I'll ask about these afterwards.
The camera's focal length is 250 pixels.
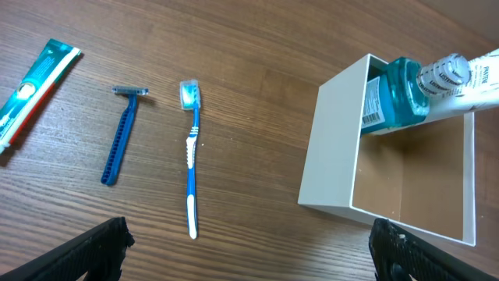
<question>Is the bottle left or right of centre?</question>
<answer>right</answer>
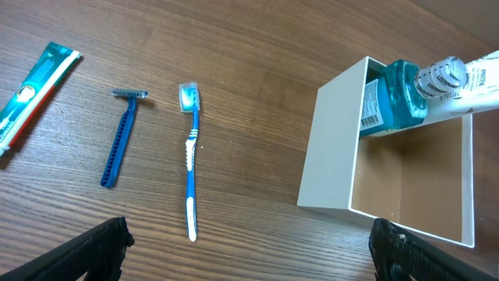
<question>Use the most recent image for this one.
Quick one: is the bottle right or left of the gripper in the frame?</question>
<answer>right</answer>
